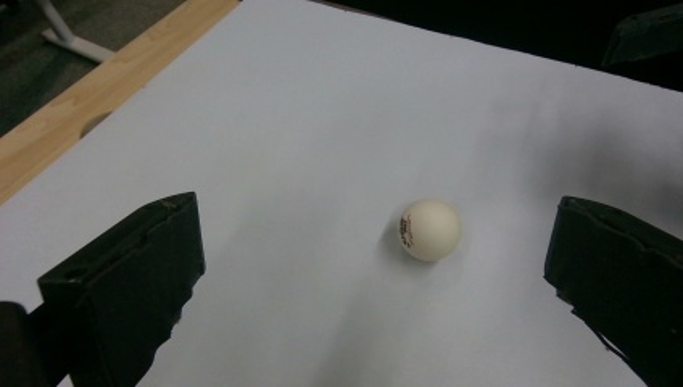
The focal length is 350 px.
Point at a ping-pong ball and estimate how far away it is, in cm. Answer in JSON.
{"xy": [430, 221], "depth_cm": 21.0}
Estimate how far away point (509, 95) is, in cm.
32.4
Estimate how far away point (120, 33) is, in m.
1.505
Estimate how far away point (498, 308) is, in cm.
21.8
